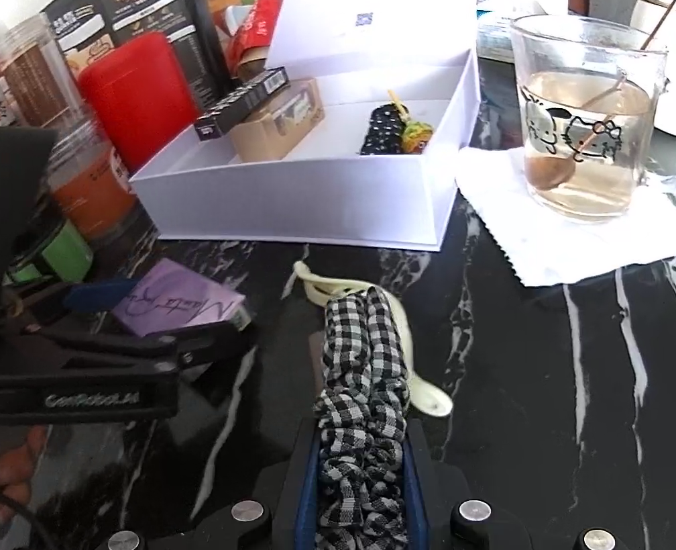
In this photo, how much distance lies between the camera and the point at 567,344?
16.1 centimetres

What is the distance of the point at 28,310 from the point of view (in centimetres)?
16.1

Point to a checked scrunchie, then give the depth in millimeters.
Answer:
(363, 401), 112 millimeters

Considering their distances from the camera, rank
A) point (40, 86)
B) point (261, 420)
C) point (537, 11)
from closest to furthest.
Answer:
point (261, 420), point (40, 86), point (537, 11)

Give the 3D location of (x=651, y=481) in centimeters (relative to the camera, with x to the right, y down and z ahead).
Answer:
(11.7, 7.4, 10.7)

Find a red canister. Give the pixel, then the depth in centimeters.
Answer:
(135, 92), 32.7 centimeters

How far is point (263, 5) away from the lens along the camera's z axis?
1.451ft

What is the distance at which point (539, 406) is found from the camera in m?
0.145

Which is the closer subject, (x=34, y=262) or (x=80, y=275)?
(x=34, y=262)

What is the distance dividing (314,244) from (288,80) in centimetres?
21.7

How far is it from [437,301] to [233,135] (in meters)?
0.234

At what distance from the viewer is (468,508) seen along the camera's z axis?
0.069 metres

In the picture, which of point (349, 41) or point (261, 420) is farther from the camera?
point (349, 41)

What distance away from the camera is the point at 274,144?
335 millimetres

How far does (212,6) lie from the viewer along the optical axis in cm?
55.8

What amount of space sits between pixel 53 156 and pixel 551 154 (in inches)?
14.36

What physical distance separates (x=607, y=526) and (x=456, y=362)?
9.5 cm

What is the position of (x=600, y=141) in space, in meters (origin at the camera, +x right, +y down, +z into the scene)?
(0.126, -0.070, 0.166)

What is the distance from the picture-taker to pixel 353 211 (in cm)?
22.7

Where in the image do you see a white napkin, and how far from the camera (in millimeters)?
(591, 240), 197 millimeters
